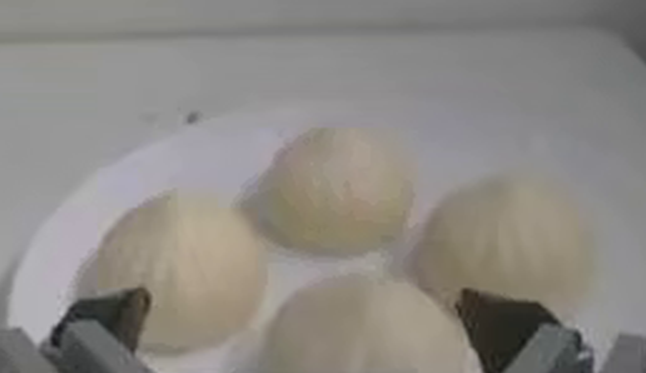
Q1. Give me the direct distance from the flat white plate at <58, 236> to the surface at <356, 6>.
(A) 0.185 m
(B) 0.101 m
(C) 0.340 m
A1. (C) 0.340 m

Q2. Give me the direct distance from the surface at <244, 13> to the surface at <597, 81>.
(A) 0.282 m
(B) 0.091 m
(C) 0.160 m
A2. (A) 0.282 m

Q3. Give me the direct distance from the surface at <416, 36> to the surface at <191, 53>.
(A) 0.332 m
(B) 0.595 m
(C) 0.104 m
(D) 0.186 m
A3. (D) 0.186 m

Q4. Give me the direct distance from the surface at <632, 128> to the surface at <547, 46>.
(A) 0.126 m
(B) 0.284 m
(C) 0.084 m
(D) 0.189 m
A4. (A) 0.126 m

